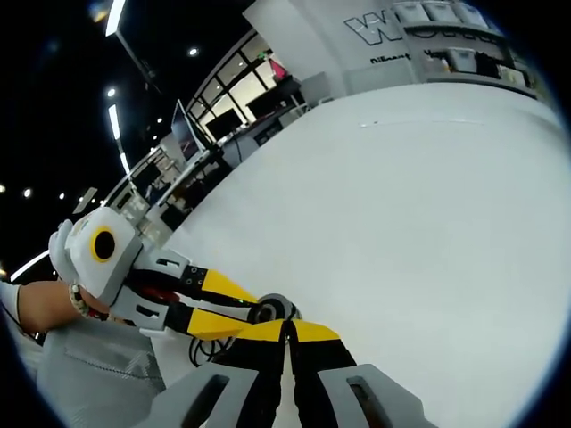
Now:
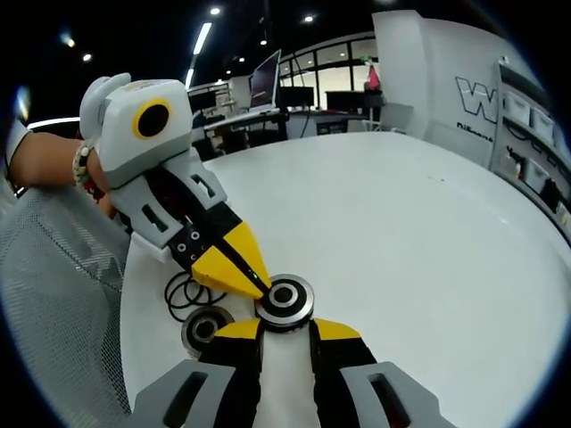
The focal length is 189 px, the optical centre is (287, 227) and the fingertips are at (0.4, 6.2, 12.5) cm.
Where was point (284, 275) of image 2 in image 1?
[262, 298]
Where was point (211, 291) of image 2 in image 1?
[220, 340]
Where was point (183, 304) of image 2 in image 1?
[206, 360]
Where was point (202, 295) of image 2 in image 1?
[215, 346]
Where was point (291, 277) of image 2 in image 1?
[268, 297]
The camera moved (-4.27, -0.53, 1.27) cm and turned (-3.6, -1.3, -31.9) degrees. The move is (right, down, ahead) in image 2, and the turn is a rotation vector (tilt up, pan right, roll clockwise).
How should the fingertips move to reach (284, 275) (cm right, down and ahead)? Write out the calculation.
Same point in image 1: (262, 298)
Lens distortion: too large to triangulate
Estimated depth ≈ 13.7 cm
Right of the camera = (x - centre x) × depth / focal length = (284 - 287) × 13.7 / 189 = -0.2 cm
Down from the camera = (y - centre y) × depth / focal length = (275 - 227) × 13.7 / 189 = 3.5 cm
From the fingertips = (right, down, depth) - fingertips = (-0.2, 3.5, 13.7) - (0.4, 6.2, 12.5) = (-0.6, -2.7, 1.2) cm
Between the fingers? no
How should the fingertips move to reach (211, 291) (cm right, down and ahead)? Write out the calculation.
Same point in image 1: (220, 340)
Lens distortion: too large to triangulate
Estimated depth ≈ 14.9 cm
Right of the camera ≈ -6.6 cm
Down from the camera ≈ 5.6 cm
From the fingertips = (right, down, depth) - fingertips = (-6.6, 5.6, 14.9) - (0.4, 6.2, 12.5) = (-7.0, -0.6, 2.4) cm
Between the fingers? no
